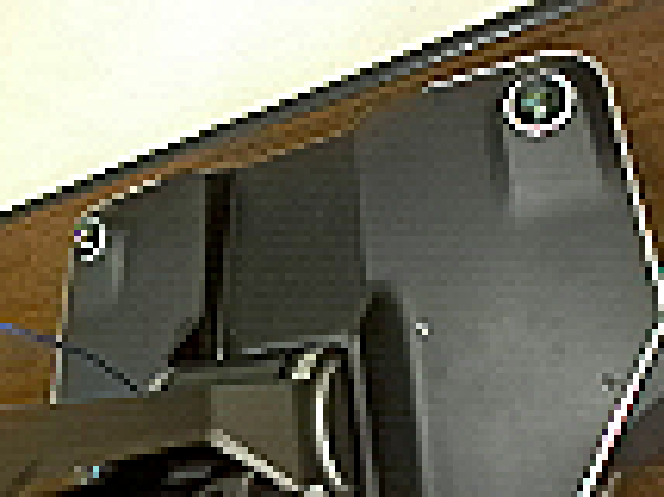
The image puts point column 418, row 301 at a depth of 47.2 cm.
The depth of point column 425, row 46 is 78.4 cm.
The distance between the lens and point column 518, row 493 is 40.4 cm.
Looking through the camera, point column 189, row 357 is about 57.7 cm away.
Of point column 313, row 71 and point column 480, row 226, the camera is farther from point column 313, row 71.
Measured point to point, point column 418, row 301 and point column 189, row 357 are 25.4 cm apart.
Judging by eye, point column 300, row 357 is 43.5 cm from the camera.
